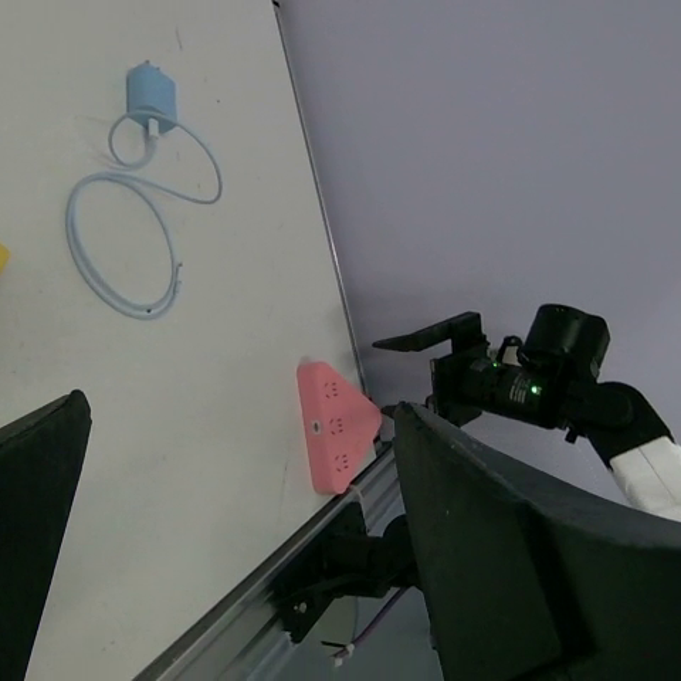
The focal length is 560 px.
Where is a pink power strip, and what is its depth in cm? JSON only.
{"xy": [341, 417], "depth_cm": 65.5}
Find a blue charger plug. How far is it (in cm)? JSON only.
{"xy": [148, 85], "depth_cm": 47.8}
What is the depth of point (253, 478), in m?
0.55
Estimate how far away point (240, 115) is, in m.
0.64
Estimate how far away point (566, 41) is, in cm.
65.5
